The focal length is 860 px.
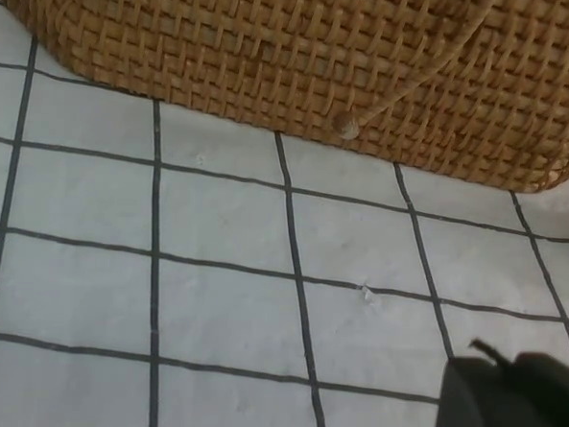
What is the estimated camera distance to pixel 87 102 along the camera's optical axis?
0.968 ft

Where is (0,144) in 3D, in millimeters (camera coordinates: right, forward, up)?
(-90, 267, 22)

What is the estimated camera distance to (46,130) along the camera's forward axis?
0.278 metres

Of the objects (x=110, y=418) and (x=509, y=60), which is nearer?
(x=110, y=418)

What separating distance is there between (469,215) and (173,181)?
0.112 meters

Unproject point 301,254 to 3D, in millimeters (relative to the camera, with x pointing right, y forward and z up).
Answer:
(5, 282, -13)

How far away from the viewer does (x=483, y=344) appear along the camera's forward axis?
0.865 feet

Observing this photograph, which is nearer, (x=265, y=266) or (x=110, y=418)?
(x=110, y=418)

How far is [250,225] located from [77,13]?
92mm

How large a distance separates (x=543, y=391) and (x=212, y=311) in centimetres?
15.5

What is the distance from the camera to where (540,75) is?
304 millimetres

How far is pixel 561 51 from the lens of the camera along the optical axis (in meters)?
0.299

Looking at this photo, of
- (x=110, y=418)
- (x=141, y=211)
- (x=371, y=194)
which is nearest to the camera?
(x=110, y=418)

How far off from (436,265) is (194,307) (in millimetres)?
92

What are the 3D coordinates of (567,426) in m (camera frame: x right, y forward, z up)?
(0.030, 0.099, -0.023)

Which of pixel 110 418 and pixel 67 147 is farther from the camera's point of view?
pixel 67 147

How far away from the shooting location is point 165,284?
0.828 feet

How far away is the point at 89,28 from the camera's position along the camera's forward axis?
0.285m

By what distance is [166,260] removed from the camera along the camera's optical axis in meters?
0.259

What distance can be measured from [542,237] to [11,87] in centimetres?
19.8

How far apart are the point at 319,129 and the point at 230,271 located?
0.077 meters

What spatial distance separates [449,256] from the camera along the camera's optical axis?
0.306m

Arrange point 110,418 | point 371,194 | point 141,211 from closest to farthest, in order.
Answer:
1. point 110,418
2. point 141,211
3. point 371,194
